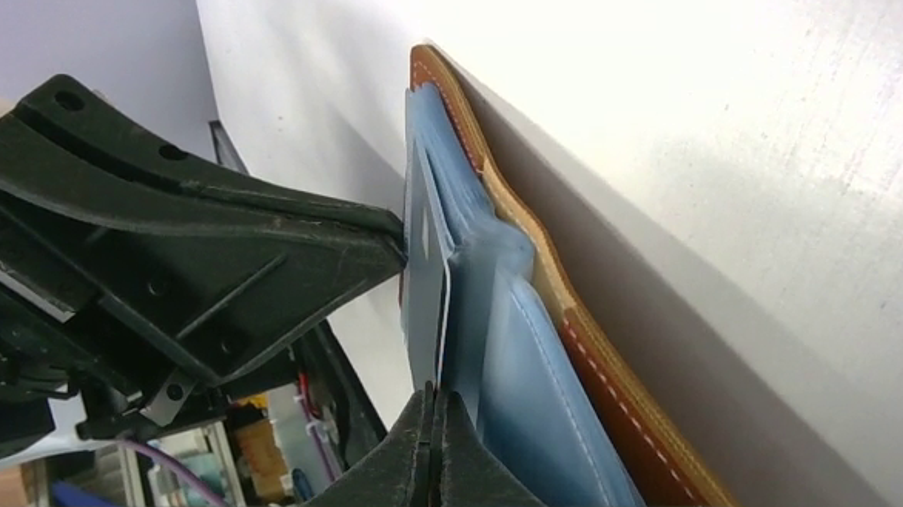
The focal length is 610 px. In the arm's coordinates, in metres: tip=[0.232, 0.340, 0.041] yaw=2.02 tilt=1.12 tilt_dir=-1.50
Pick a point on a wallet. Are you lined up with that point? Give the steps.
Wallet: at (669, 473)
Where the gripper would land if it went straight down: (528, 374)
Error right in the image ~ 0.063 m
Error up in the image ~ 0.026 m, after correcting for the viewing angle (in raw pixels, the point is below the landing spot)
Image right, in the arm's axes = (cos(yaw), sin(yaw)) = (cos(2.02), sin(2.02)) = (-0.434, 0.901)
Image up, in the arm's axes = (-sin(yaw), cos(yaw)) = (-0.901, -0.434)
Move = error right * image right + error up * image up = 0.063 * (-0.434, 0.901) + 0.026 * (-0.901, -0.434) = (-0.051, 0.045) m
New position = tip + move = (0.232, 0.340) + (-0.051, 0.045) = (0.181, 0.385) m
Distance to move = sqrt((-0.051)**2 + 0.045**2) = 0.068 m
Lined up (within 0.02 m)? 0.068 >= 0.02, so no
